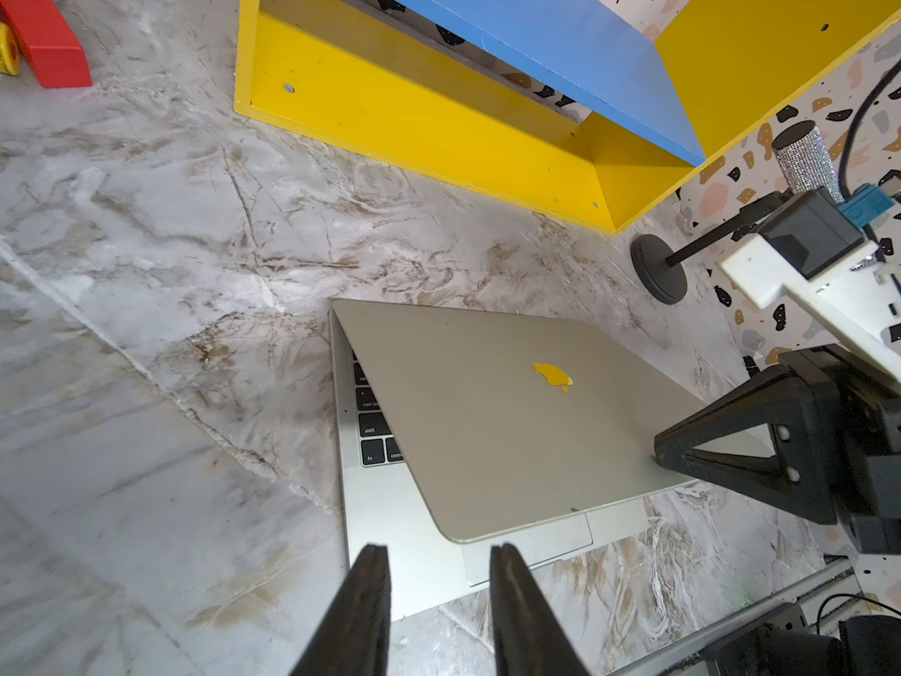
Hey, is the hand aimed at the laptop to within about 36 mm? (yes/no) No.
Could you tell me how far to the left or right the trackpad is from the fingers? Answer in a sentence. Lining my fingers up with the trackpad takes a sideways move of 86 mm right.
